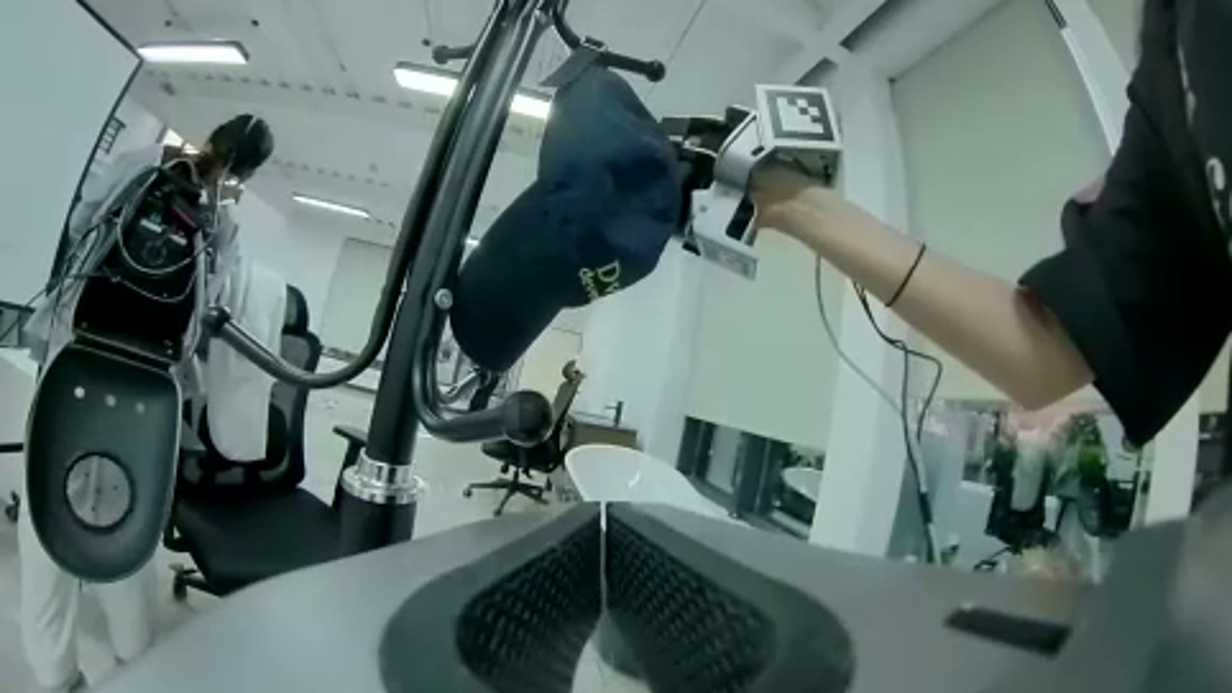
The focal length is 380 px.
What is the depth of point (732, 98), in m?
2.311
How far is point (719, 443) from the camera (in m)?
2.836
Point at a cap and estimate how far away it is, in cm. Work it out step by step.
Position in the image: (566, 231)
Edges: (515, 201), (647, 275)
Size in the image = √((647 - 515)² + (275 - 201)²) = 151 px
Physical size ≈ 10.3 cm
Distance from the camera = focal length × physical size / size in the image = 380 × 10.3 / 151 = 25.9 cm
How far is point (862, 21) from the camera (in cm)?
131.8
